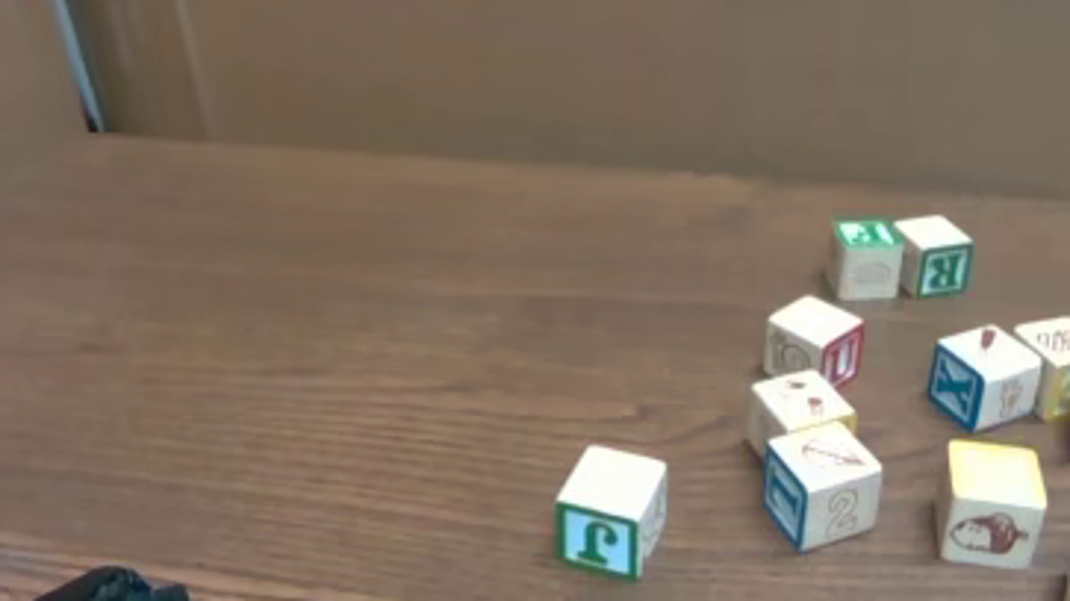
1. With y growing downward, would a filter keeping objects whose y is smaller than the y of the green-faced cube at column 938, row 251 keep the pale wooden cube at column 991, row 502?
no
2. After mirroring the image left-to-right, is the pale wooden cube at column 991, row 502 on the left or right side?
left
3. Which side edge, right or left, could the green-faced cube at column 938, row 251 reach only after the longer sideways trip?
left
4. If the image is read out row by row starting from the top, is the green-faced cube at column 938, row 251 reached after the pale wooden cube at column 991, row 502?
no
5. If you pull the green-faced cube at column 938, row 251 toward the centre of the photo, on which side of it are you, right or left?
left
